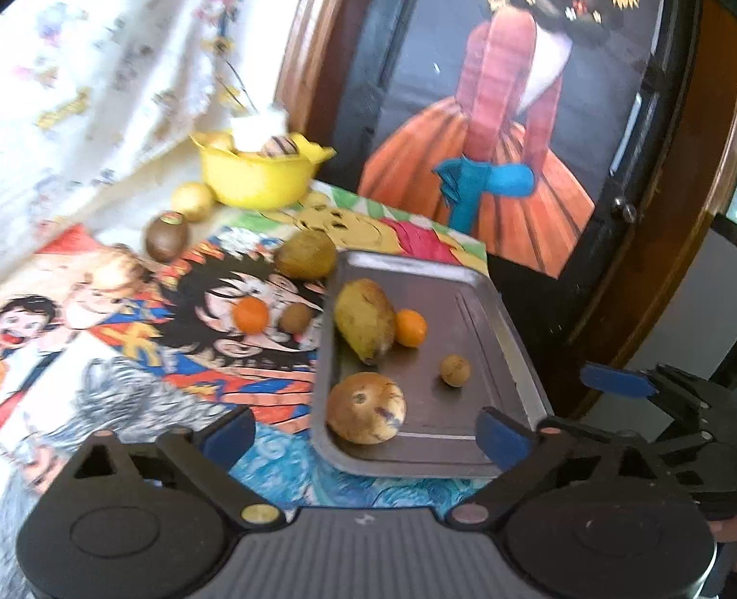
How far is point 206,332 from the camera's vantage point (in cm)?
28.0

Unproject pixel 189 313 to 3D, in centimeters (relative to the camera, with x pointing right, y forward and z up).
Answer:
(-16.0, 29.2, -1.1)

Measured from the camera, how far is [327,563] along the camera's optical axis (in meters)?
0.043

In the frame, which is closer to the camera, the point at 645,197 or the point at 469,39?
the point at 469,39

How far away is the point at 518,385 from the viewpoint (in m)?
0.312

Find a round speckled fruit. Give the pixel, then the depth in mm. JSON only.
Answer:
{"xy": [365, 407], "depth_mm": 213}

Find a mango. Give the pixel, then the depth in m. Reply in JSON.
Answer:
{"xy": [365, 318], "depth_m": 0.288}

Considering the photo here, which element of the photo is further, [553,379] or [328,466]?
[553,379]

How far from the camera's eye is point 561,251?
87.0 centimetres

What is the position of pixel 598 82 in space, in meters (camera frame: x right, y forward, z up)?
(0.563, 0.620, 0.546)

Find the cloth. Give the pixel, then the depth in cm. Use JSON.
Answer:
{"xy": [97, 355], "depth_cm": 21.1}

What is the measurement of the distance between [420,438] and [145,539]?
226mm

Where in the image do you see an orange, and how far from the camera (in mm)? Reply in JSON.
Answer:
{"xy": [411, 328], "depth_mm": 317}

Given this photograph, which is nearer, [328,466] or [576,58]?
[328,466]

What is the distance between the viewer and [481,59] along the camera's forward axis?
0.656 meters

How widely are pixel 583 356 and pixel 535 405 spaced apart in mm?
735

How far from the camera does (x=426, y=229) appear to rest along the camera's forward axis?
24.33 inches

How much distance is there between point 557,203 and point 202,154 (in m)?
0.806

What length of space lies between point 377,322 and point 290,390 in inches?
3.47

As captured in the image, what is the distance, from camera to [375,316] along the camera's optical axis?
0.289 m

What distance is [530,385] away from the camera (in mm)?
303
